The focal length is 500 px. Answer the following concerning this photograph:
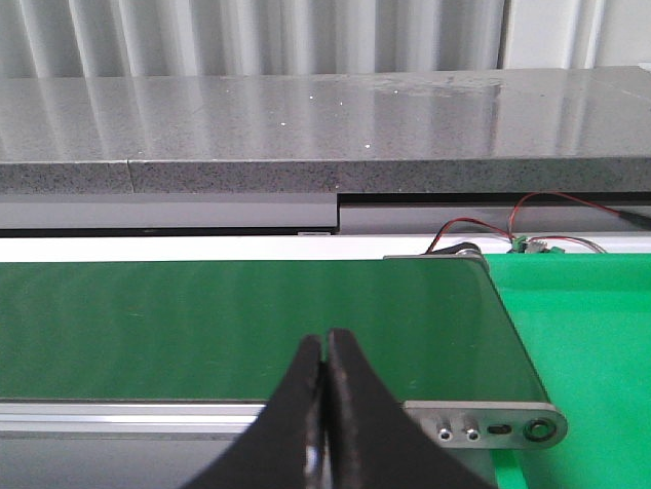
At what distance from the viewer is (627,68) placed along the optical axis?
0.98 meters

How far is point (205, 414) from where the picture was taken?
26.6 cm

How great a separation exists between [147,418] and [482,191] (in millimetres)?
405

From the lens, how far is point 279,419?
0.08 metres

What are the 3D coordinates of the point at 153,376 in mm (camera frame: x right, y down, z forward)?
(-96, 73, 284)

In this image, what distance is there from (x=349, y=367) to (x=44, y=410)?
241mm

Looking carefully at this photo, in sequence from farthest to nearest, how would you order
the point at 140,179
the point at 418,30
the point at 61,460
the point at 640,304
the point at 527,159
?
1. the point at 418,30
2. the point at 140,179
3. the point at 527,159
4. the point at 640,304
5. the point at 61,460

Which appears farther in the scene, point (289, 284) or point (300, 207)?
point (300, 207)

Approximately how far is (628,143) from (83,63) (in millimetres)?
979

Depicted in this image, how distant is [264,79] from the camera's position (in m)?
0.98

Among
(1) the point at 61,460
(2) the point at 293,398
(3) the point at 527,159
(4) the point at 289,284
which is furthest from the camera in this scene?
(3) the point at 527,159

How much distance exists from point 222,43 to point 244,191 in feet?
1.92

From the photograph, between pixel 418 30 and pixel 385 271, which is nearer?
pixel 385 271

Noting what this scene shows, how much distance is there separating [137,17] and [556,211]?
83.9 centimetres

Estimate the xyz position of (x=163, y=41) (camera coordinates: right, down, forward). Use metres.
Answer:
(-0.320, -0.402, 0.998)

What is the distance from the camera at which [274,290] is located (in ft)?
1.18

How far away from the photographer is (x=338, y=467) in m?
0.08

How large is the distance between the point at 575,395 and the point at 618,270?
16.2 cm

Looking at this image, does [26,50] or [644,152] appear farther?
[26,50]

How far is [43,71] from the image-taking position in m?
1.04

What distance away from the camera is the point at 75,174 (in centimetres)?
55.5

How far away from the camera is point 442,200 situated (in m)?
0.57

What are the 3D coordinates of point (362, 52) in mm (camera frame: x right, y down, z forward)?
(73, -372, 979)
